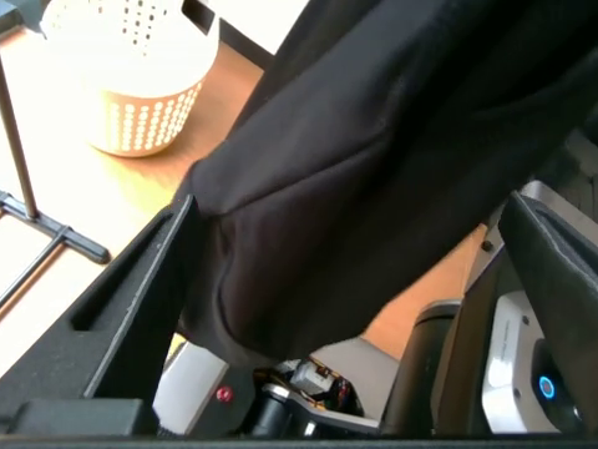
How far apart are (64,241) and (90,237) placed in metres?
0.06

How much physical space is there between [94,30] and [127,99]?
1.216 ft

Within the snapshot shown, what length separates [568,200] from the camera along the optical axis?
39.1 centimetres

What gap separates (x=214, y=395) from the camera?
83.4cm

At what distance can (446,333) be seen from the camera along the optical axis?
0.40 metres

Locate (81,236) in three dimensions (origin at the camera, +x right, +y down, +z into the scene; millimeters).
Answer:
(-555, 30, 1062)

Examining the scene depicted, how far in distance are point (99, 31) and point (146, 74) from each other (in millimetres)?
181

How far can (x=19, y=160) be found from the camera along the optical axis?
0.81m

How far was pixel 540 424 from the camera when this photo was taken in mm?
269

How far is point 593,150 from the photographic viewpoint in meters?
0.44

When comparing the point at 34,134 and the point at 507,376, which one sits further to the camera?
the point at 34,134

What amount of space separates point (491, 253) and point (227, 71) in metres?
1.39

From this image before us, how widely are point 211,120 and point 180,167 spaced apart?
0.23m

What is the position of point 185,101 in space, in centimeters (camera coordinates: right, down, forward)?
(-30.1, -32.7, 108.9)

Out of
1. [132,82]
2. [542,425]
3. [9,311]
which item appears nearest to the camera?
[542,425]

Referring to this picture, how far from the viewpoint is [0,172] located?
107.0 cm

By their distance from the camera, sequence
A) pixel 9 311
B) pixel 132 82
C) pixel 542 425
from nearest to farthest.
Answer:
pixel 542 425, pixel 9 311, pixel 132 82

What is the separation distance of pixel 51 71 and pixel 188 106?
1.534 ft

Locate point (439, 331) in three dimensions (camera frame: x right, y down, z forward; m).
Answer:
(0.146, 0.111, 0.409)

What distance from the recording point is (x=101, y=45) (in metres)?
1.20

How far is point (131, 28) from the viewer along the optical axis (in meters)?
1.19

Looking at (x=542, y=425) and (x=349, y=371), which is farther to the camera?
(x=349, y=371)

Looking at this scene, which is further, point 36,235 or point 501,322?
point 36,235
